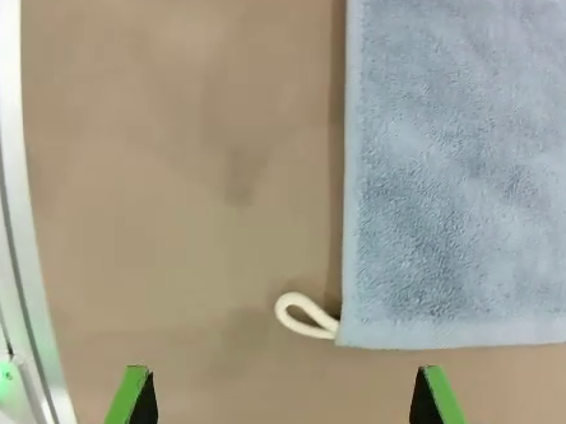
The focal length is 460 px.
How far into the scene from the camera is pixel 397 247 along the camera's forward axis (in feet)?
0.668

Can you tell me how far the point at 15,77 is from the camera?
31.3cm

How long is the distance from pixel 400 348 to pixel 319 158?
0.331 feet

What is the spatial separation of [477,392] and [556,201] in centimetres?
11.1

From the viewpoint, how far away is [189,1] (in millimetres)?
177

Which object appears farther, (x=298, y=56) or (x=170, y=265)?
(x=170, y=265)

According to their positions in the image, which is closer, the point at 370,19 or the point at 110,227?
the point at 370,19

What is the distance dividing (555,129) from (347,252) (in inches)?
4.58

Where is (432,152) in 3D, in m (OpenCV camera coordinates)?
(0.065, -0.027, 0.193)

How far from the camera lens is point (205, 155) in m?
0.193

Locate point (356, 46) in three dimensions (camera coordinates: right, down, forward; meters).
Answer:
(0.030, -0.069, 0.182)

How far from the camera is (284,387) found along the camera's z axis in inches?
8.72

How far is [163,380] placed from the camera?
0.220m

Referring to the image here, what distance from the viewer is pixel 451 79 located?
0.185 m

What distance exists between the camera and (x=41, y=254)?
203mm

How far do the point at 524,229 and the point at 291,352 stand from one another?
128 millimetres
